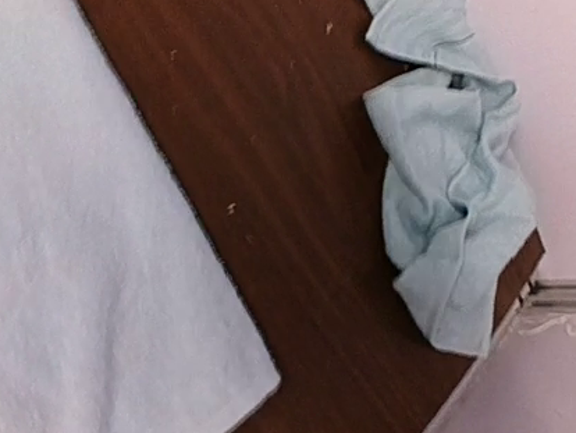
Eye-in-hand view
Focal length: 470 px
The photo places the spot at <429, 22> at a depth of 15.1 inches.
The spot at <315, 245> has a depth from the camera of 12.9 inches.
The z-distance from the camera to the spot at <199, 82> is 11.7 inches.
With the spot at <205, 177> set to zero depth, the spot at <450, 66> sits at 3.3 inches.
